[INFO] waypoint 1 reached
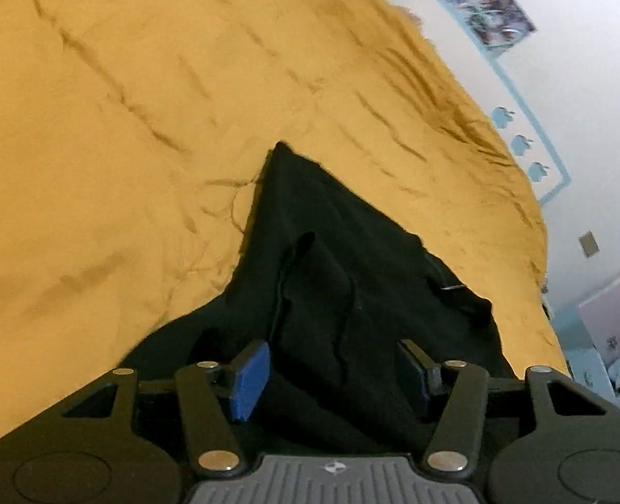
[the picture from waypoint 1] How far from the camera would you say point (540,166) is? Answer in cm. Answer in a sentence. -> Point (540,166) has a depth from the camera of 175 centimetres.
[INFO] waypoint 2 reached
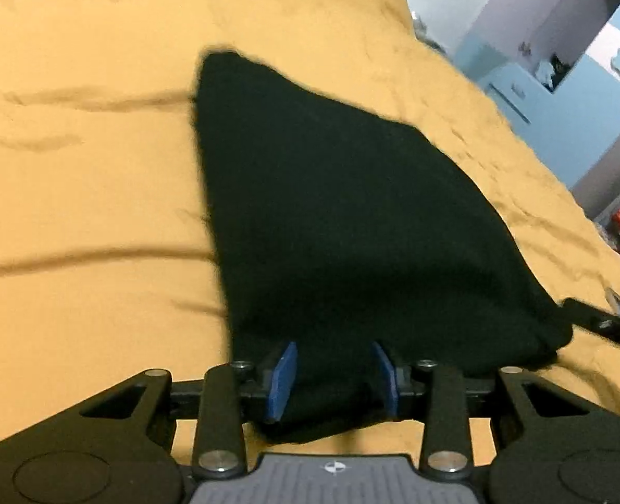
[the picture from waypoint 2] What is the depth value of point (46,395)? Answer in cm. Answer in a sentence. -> Point (46,395) is at a depth of 14 centimetres.
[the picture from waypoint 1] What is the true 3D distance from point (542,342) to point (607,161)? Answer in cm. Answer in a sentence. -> A string stretched from point (542,342) to point (607,161) would measure 146 centimetres.
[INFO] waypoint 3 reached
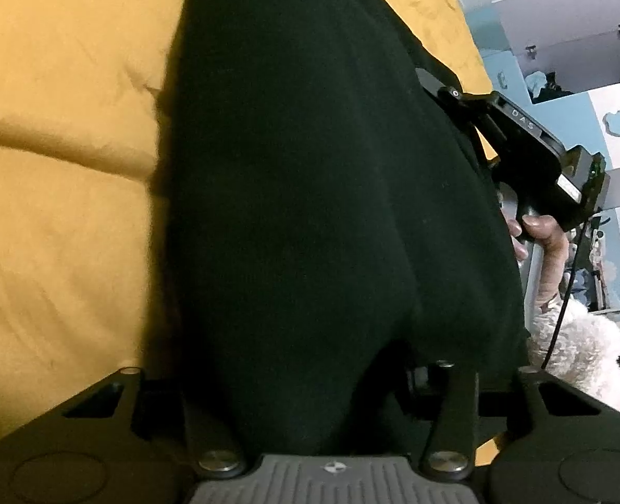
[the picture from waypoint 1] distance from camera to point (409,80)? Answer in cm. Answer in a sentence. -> By my estimate, point (409,80) is 133 centimetres from the camera.
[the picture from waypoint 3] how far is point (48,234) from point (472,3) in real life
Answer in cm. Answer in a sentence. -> Taking depth into account, point (472,3) and point (48,234) are 239 centimetres apart.
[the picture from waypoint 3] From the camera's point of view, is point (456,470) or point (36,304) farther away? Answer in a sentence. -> Of point (36,304) and point (456,470), the more distant from the viewpoint is point (36,304).
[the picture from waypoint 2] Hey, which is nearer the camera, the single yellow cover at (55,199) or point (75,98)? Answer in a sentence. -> In the depth comparison of the single yellow cover at (55,199) and point (75,98), the closer one is the single yellow cover at (55,199).
